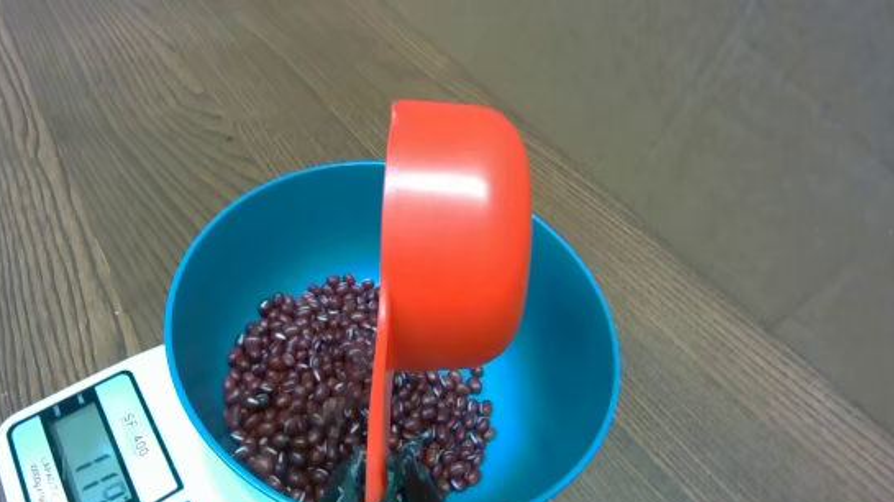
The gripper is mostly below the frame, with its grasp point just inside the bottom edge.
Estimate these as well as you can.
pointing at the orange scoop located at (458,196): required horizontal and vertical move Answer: right by 1.2 cm, up by 4.7 cm
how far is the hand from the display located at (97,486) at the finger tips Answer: 18.6 cm
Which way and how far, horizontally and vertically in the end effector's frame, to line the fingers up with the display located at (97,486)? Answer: left by 12.6 cm, down by 9.6 cm
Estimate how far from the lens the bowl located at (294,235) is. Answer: 25.2 cm
